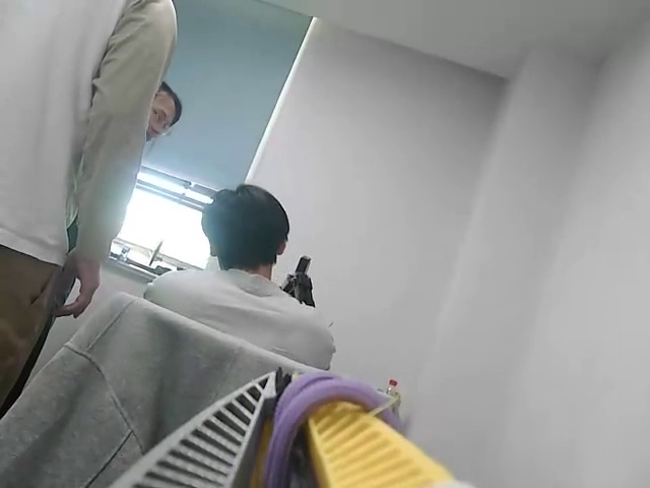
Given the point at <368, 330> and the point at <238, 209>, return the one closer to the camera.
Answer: The point at <238, 209>.
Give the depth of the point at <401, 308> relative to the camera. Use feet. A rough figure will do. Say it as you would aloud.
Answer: Seven feet.
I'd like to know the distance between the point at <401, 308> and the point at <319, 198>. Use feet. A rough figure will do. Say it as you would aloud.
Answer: Two feet.
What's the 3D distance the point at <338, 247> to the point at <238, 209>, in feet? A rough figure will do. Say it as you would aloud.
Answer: Four feet.
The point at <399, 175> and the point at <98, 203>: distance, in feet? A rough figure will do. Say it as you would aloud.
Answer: Five feet.
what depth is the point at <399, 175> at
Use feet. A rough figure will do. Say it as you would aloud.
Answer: Seven feet.
